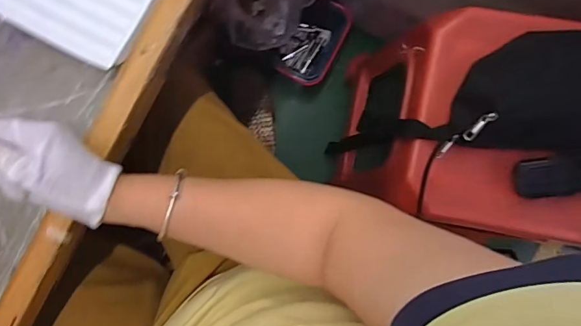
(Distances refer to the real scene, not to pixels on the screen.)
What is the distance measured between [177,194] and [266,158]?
0.736 ft

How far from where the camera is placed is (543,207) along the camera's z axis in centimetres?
58.7

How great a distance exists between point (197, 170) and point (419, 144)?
12.00 inches

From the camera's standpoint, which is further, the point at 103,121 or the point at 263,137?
the point at 263,137

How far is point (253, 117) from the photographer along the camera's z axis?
3.477 feet

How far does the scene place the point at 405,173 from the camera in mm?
608

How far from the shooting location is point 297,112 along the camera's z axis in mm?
1113

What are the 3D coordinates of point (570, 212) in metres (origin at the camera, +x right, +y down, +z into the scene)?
(0.347, 0.063, 0.583)

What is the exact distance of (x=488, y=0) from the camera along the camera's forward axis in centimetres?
79.4

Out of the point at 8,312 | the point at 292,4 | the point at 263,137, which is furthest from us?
the point at 263,137

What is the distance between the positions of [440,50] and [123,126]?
0.444 metres

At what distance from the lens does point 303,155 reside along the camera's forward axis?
110.1 centimetres

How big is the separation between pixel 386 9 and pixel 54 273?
803mm

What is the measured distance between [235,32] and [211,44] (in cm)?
41.4

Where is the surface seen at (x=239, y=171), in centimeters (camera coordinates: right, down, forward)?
(-6.5, 1.0, 51.5)

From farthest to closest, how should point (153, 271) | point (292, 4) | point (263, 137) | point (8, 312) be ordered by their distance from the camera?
1. point (263, 137)
2. point (292, 4)
3. point (153, 271)
4. point (8, 312)

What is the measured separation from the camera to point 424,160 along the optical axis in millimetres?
591

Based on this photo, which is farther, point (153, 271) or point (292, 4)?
point (292, 4)

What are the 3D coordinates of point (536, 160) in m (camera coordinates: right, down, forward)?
(0.312, -0.003, 0.592)

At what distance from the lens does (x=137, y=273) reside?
0.532m

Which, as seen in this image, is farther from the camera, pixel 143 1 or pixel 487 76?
pixel 487 76

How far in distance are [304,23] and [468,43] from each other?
0.565m

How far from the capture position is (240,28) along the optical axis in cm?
71.4
